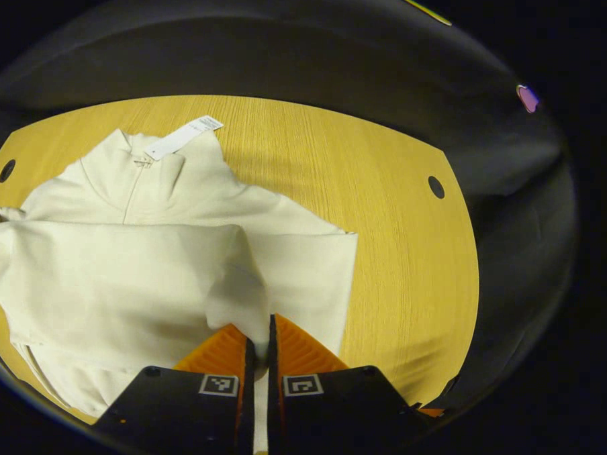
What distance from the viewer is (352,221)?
0.931 ft

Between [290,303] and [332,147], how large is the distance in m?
0.256

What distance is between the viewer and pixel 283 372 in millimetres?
74

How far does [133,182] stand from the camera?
0.613 feet

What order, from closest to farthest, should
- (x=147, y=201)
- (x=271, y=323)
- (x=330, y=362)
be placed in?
(x=330, y=362) < (x=271, y=323) < (x=147, y=201)

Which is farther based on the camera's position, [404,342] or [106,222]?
[404,342]

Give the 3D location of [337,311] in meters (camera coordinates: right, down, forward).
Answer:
(0.039, 0.100, 0.213)

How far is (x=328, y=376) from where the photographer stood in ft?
0.218

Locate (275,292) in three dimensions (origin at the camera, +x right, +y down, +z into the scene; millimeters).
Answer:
(-25, 71, 196)

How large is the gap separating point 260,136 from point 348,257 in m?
0.211

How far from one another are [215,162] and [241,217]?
0.278 feet

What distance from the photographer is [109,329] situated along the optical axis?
12.4cm

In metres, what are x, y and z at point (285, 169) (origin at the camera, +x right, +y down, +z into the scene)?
(-0.021, -0.085, 0.267)

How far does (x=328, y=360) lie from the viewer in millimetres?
86

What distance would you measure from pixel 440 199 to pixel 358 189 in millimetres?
219

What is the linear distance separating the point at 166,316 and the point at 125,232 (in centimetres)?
10.7

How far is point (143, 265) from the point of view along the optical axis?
161 millimetres

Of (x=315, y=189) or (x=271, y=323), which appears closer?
(x=271, y=323)

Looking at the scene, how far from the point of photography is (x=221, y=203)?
21.4 cm

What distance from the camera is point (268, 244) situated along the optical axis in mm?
212

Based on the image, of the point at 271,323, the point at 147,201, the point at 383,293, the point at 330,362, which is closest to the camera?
the point at 330,362

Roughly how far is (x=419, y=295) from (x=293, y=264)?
8.73 inches

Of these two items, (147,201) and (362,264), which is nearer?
(147,201)
